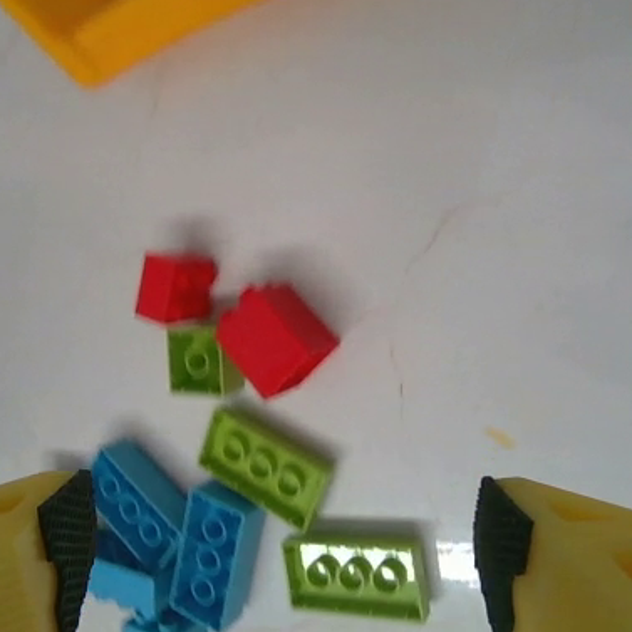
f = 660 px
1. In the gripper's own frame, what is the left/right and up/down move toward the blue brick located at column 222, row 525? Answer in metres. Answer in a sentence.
Pointing the fingers straight at the blue brick located at column 222, row 525 calls for a shift of 0.028 metres left and 0.173 metres down.
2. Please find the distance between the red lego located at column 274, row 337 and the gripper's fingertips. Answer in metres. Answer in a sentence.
From the fingertips, the distance to the red lego located at column 274, row 337 comes to 0.185 metres.
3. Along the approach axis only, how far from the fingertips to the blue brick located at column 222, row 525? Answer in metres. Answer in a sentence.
The gripper's remaining advance to be level with the blue brick located at column 222, row 525 is 0.152 metres.
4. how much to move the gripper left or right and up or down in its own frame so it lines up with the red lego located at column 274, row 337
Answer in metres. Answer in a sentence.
The in-plane displacement from the gripper axis to the red lego located at column 274, row 337 amounts to 0.004 metres left and 0.079 metres down.
